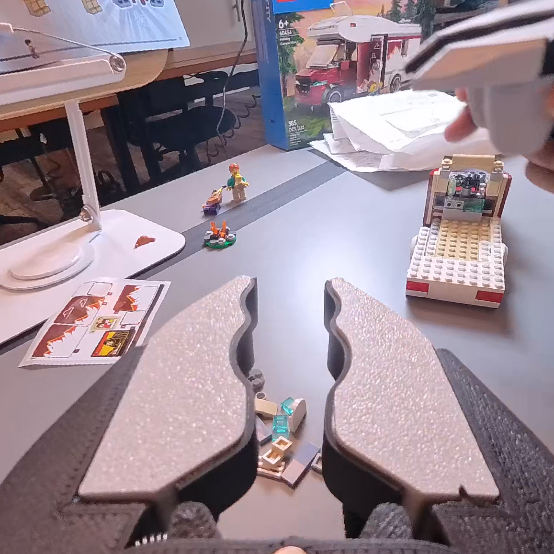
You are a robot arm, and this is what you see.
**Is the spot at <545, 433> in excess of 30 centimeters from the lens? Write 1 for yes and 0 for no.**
0

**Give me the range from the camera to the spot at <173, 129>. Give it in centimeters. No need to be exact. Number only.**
212

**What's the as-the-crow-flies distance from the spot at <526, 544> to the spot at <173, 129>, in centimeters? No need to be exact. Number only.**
229

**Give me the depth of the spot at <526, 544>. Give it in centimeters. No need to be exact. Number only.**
5

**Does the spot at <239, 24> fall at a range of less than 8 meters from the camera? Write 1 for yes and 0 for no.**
1

